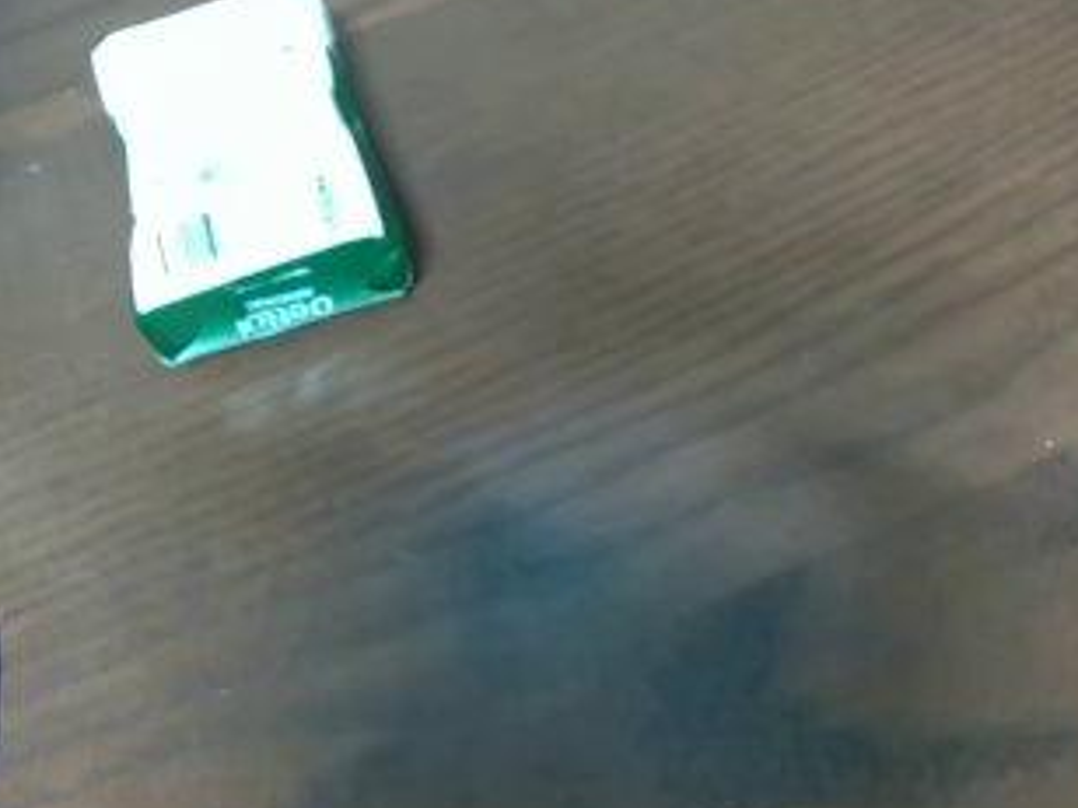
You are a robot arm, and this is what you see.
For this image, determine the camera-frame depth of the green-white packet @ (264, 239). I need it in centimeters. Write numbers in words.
twenty-three centimetres
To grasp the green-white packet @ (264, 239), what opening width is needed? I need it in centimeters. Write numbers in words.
five centimetres
